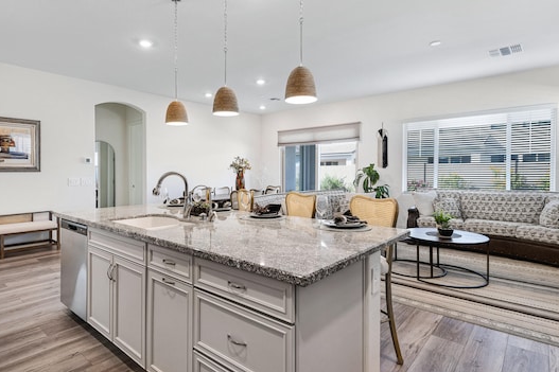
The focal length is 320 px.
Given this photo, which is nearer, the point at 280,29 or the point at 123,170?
the point at 280,29

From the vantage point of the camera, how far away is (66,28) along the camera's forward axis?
3297 millimetres

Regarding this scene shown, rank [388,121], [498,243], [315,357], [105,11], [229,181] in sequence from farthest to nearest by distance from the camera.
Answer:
1. [229,181]
2. [388,121]
3. [498,243]
4. [105,11]
5. [315,357]

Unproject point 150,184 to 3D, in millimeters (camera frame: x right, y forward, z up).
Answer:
(-2573, 6174, 25)

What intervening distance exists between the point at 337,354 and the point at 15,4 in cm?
393

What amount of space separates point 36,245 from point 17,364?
3379 mm

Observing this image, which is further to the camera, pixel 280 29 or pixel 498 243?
pixel 498 243

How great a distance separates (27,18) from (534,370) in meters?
5.15

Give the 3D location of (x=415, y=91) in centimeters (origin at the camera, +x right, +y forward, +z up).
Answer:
(257, 617, 181)

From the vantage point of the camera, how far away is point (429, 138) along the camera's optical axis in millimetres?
6211

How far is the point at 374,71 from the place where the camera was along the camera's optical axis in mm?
5019

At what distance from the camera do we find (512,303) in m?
3.11

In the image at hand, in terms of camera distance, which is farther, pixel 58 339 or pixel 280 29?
pixel 280 29

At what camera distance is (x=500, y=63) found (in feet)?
15.4

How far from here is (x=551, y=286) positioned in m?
3.59

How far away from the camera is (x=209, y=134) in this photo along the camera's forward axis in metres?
7.30

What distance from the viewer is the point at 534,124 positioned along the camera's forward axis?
17.2 ft

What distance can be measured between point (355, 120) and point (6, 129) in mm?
6188

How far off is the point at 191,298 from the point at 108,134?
652cm

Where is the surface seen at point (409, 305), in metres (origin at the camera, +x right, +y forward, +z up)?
(1.18, 3.03, -1.09)

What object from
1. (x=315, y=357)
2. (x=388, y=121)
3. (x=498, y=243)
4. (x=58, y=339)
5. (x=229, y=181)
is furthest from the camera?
(x=229, y=181)

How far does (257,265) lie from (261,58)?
3740mm

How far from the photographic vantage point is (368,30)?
3.52 m
